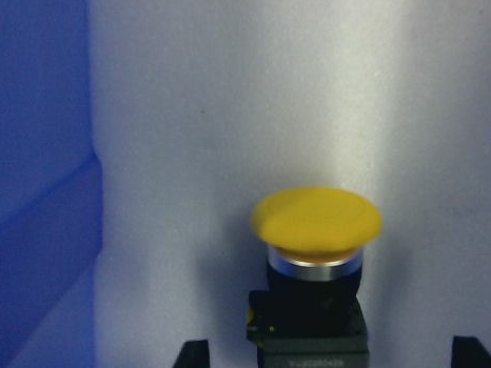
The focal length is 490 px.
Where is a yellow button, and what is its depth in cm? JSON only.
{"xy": [325, 223], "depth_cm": 15.9}
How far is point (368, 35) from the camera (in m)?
0.161
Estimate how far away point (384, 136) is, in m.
0.173
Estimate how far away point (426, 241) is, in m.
0.186
